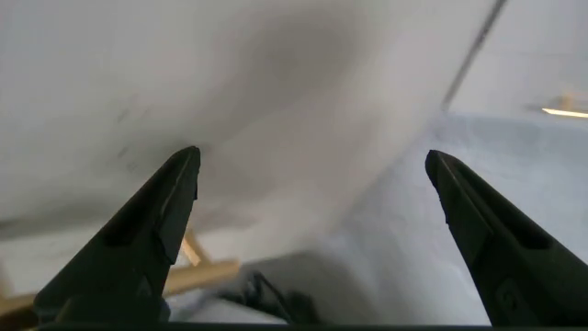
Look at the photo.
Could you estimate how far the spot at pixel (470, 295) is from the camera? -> 61.3 cm
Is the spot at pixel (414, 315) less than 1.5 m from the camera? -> yes
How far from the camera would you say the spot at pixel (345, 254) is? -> 70.1 cm
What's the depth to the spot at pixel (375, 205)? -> 70.0 cm
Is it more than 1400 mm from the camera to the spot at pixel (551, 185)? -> no
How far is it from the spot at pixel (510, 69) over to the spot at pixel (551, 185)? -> 35.3 cm
